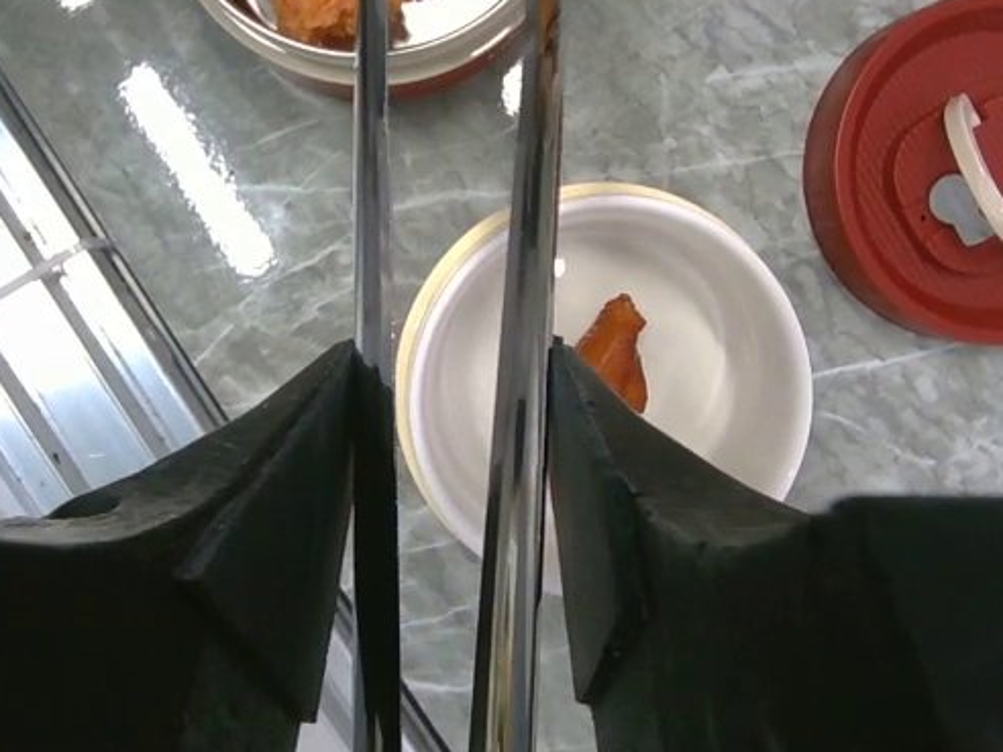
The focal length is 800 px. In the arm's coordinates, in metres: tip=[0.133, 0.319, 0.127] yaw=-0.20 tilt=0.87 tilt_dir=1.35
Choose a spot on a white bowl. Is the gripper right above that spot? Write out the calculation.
White bowl: pixel (724, 355)
Spot straight below the gripper: (457, 327)
Offset right in the image ≈ 0.082 m
Offset up in the image ≈ -0.011 m
Image right, in the arm's axes = (cos(yaw), sin(yaw)) = (cos(-0.20), sin(-0.20)) = (0.980, -0.199)
Image up, in the arm's axes = (-sin(yaw), cos(yaw)) = (0.199, 0.980)
Move = offset right * image right + offset up * image up = 0.082 * (0.980, -0.199) + (-0.011) * (0.199, 0.980) = (0.078, -0.027) m
Target = tip + move = (0.133, 0.319) + (0.078, -0.027) = (0.211, 0.292) m
Length of the move = sqrt(0.078^2 + (-0.027)^2) = 0.083 m
Lined up (within 0.02 m)? 0.083 >= 0.02, so no
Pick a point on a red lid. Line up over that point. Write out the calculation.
Red lid: pixel (920, 233)
Spot straight below the gripper: (457, 327)
Offset right in the image ≈ 0.149 m
Offset up in the image ≈ 0.027 m
Image right, in the arm's axes = (cos(yaw), sin(yaw)) = (cos(-0.20), sin(-0.20)) = (0.980, -0.199)
Image up, in the arm's axes = (-sin(yaw), cos(yaw)) = (0.199, 0.980)
Move = offset right * image right + offset up * image up = 0.149 * (0.980, -0.199) + 0.027 * (0.199, 0.980) = (0.151, -0.003) m
Target = tip + move = (0.133, 0.319) + (0.151, -0.003) = (0.284, 0.316) m
Length of the move = sqrt(0.151^2 + (-0.003)^2) = 0.151 m
Lined up before the move (within 0.02 m)? 0.151 >= 0.02, so no
